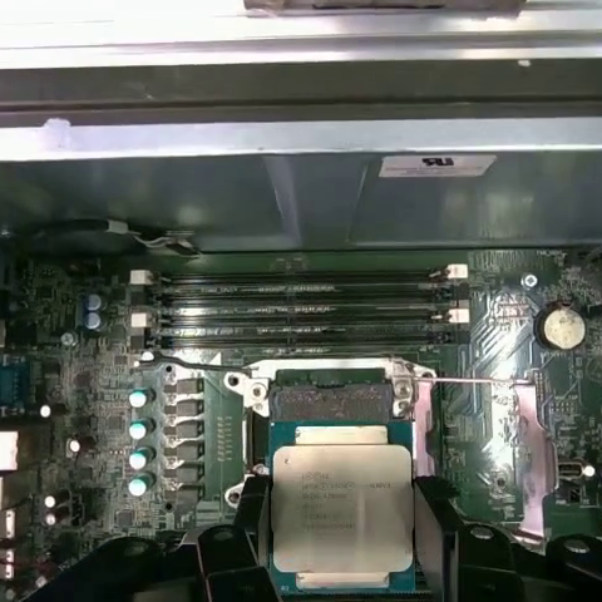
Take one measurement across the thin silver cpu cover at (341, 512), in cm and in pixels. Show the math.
Real span ≈ 3.8 cm
Endpoints: (341, 445), (341, 572)
Apparent span = 572 - 445 = 127 px
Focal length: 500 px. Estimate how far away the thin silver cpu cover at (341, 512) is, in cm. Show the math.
Depth = focal length * real span / apparent span = 500 * 3.8 / 127 = 15.0 cm
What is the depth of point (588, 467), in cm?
22.8
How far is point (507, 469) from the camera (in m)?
0.239
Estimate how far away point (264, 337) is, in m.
0.244
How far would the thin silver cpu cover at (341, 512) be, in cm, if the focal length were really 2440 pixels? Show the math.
Depth = focal length * real span / apparent span = 2440 * 3.8 / 127 = 73.0 cm
